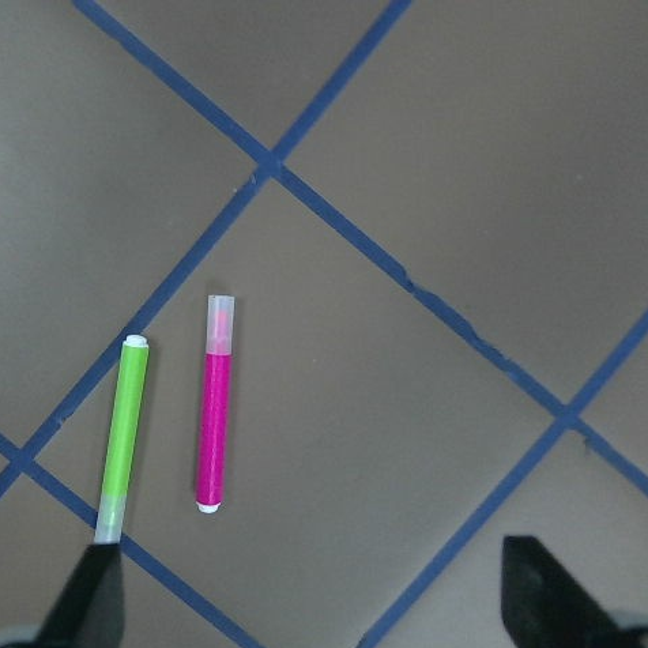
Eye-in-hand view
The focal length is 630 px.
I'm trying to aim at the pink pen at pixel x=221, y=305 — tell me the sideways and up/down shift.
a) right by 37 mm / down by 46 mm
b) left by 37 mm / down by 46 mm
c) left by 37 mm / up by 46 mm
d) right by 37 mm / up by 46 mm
c

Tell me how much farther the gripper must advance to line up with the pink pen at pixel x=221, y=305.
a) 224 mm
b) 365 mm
a

